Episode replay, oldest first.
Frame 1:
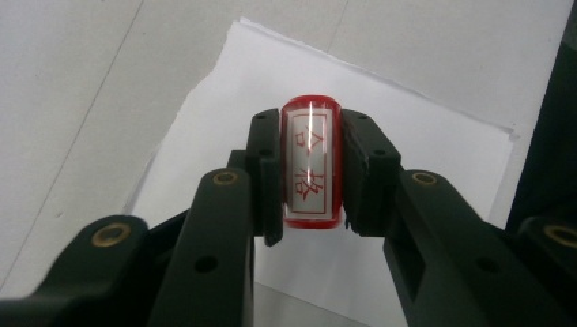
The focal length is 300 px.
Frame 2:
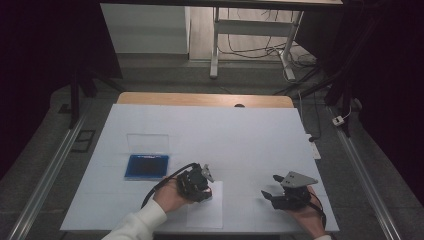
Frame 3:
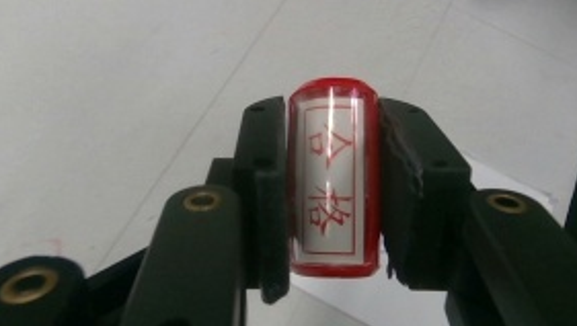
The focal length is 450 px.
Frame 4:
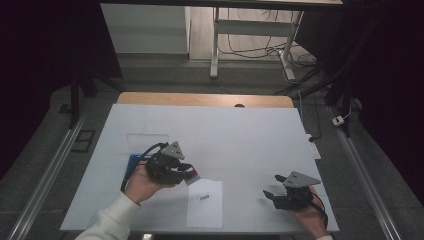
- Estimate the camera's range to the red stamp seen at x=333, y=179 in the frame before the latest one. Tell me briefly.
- Looks like 9.8 cm.
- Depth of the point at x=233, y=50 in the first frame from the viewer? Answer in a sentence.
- The camera is 13.9 cm from the point at x=233, y=50 in the first frame.
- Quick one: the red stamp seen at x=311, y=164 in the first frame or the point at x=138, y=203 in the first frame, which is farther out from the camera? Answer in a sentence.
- The point at x=138, y=203 in the first frame is farther.
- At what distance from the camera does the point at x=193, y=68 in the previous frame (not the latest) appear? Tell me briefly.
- Somewhere near 25.4 cm.
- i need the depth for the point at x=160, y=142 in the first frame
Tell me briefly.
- 13.4 cm or so.
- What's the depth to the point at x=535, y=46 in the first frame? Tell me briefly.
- Looks like 14.9 cm.
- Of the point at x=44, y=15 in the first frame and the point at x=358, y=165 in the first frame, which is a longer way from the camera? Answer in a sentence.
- The point at x=44, y=15 in the first frame lies farther out.
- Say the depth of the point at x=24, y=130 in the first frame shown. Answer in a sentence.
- It's about 13.2 cm away.
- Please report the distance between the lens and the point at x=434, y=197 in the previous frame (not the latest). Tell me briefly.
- Somewhere near 8.1 cm.
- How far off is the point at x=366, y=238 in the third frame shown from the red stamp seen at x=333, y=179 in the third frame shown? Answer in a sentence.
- The distance is about 1.5 cm.
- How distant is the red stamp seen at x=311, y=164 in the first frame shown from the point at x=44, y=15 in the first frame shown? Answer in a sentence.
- It's about 14.6 cm.
